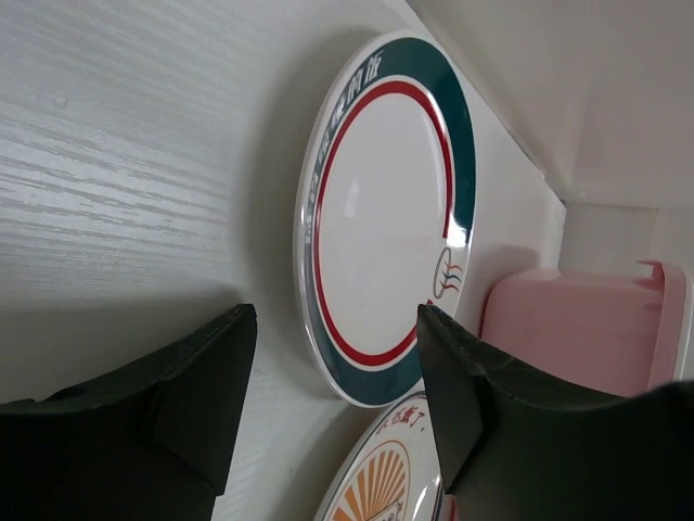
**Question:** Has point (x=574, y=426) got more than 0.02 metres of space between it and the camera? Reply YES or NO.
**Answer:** YES.

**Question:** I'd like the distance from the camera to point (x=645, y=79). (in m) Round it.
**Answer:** 0.28

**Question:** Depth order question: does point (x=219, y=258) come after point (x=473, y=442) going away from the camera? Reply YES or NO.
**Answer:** YES.

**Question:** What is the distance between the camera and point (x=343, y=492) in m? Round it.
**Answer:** 0.22

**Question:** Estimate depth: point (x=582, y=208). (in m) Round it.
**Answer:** 0.78

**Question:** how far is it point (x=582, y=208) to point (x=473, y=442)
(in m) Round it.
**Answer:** 0.82

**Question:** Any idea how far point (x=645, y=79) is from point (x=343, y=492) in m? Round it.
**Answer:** 0.32

